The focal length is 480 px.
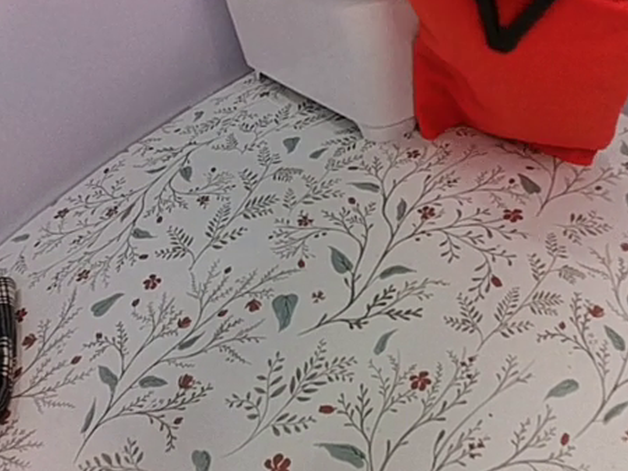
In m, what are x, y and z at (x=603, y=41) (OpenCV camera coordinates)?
(0.187, -0.132, 0.257)

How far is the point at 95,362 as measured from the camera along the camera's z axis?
13.23 inches

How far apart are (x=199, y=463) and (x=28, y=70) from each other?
18.02 inches

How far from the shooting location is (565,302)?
0.31 metres

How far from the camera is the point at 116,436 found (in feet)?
0.94

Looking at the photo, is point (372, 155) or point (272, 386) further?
point (372, 155)

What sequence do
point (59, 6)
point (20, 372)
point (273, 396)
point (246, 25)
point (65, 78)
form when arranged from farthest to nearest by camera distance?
1. point (246, 25)
2. point (65, 78)
3. point (59, 6)
4. point (20, 372)
5. point (273, 396)

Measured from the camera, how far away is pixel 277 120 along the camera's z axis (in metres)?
0.56

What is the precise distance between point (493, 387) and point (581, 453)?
0.07 m

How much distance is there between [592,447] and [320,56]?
0.42m

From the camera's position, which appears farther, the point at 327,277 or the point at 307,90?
the point at 307,90

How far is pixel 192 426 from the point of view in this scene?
0.29 metres

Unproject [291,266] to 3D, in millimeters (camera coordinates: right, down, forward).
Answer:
(-18, 25, 380)

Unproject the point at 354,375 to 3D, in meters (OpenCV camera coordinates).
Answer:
(0.026, 0.091, 0.300)

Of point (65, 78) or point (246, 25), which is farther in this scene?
point (246, 25)

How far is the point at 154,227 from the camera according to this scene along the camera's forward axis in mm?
445

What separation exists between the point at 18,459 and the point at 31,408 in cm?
4.3

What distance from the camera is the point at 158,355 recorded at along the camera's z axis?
1.097 feet

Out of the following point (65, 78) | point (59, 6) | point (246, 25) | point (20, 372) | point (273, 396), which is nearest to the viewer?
point (273, 396)

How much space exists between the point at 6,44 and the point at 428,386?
53.5 cm

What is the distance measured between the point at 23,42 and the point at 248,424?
0.47 metres

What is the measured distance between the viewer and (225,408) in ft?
0.97

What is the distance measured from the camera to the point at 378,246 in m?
0.38
